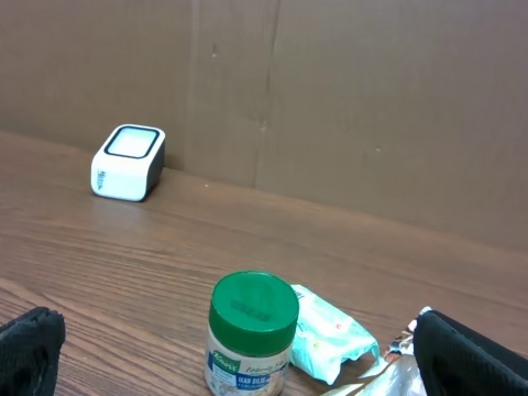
The axial distance from the jaws to the green-lidded jar is 12.4 centimeters.
For the fingers to line up with the green-lidded jar, the hand should shift 0.6 centimeters right.
